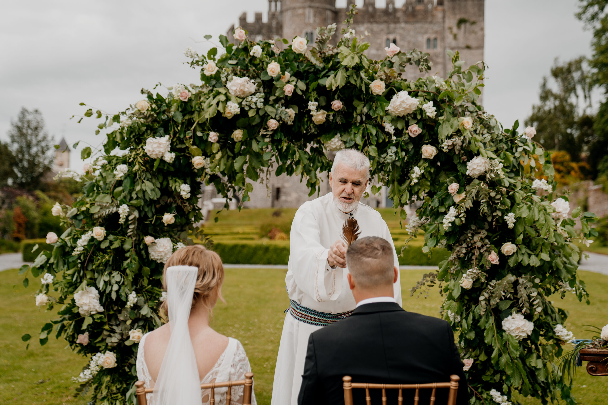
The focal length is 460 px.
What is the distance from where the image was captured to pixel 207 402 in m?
2.29

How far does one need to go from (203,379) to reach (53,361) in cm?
497

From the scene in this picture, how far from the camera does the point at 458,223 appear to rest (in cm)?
339

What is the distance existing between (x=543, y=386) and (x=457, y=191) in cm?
158

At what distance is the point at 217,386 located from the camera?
6.56 ft

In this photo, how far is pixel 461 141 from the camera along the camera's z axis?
3.47 meters

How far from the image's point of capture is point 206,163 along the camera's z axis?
3.93 m

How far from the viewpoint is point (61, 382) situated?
5.26m

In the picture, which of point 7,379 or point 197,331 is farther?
point 7,379

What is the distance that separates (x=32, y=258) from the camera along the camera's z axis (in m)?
16.5

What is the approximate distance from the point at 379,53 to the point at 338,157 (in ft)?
113

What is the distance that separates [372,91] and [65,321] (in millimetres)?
3088

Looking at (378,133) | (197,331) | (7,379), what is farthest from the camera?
(7,379)

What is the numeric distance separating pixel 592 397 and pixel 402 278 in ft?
25.2

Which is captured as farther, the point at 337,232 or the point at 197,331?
the point at 337,232

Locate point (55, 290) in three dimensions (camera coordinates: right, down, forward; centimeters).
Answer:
(-204, 72, 374)

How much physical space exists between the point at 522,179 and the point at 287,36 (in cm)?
3259

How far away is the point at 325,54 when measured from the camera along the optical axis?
12.3 ft

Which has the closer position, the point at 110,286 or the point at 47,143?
the point at 110,286

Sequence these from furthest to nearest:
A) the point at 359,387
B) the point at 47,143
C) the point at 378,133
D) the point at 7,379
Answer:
1. the point at 47,143
2. the point at 7,379
3. the point at 378,133
4. the point at 359,387

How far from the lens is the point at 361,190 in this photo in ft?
9.43

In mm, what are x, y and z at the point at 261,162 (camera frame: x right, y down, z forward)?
(-360, -335, 3832)

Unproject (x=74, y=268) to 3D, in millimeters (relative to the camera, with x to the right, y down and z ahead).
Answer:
(-1849, 531, 3680)
